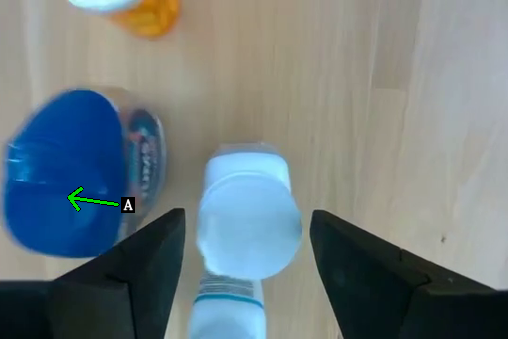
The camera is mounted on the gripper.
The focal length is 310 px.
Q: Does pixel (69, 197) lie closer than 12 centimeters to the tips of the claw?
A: Yes.
